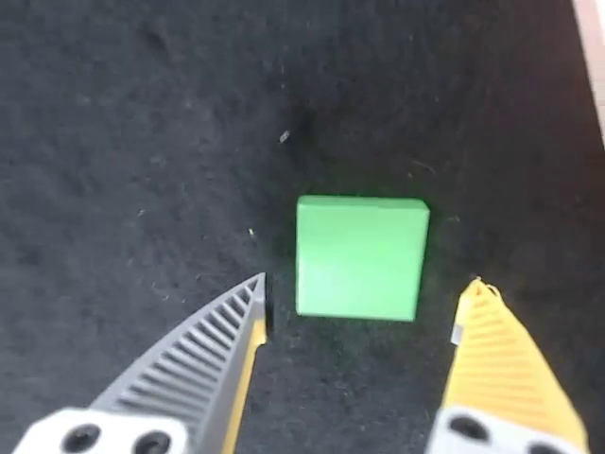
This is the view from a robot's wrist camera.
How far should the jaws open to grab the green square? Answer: about 3.6 cm
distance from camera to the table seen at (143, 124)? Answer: about 12.4 cm
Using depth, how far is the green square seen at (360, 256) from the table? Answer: about 7.3 cm
